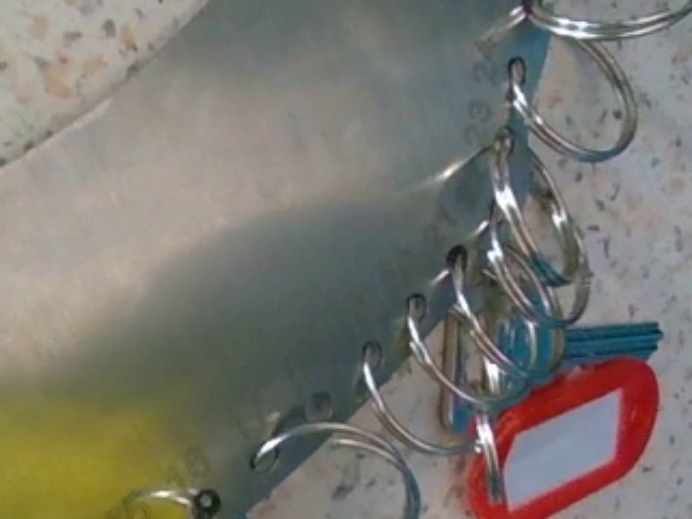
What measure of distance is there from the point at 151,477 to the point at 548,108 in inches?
3.17

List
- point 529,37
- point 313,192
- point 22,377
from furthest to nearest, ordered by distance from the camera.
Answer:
point 529,37, point 313,192, point 22,377

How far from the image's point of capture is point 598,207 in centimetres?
14.3

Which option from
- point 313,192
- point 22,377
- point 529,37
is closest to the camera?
point 22,377

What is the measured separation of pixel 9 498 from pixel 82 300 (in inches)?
0.90

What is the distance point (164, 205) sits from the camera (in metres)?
0.094

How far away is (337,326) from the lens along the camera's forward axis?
4.38 inches

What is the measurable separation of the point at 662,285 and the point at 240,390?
0.291 feet

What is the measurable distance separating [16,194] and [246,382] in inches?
1.43

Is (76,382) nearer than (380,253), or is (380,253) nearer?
(76,382)

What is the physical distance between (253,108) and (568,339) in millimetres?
67

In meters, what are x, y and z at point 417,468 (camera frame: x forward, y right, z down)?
(0.124, 0.010, 0.031)

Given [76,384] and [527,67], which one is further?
[527,67]

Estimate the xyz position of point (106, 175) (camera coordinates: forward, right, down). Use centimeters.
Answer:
(9.0, -2.6, -0.9)

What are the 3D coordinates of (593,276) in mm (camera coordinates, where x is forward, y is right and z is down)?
(145, 41, 3)

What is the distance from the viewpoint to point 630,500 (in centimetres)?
15.9

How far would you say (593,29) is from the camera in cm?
13.6

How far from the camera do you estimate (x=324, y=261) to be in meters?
0.109

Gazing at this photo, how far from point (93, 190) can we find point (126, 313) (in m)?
0.014

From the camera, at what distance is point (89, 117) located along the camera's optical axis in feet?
0.289

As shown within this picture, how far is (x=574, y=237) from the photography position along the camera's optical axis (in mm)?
140

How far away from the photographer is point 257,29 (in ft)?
0.328

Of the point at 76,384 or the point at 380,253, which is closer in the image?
the point at 76,384
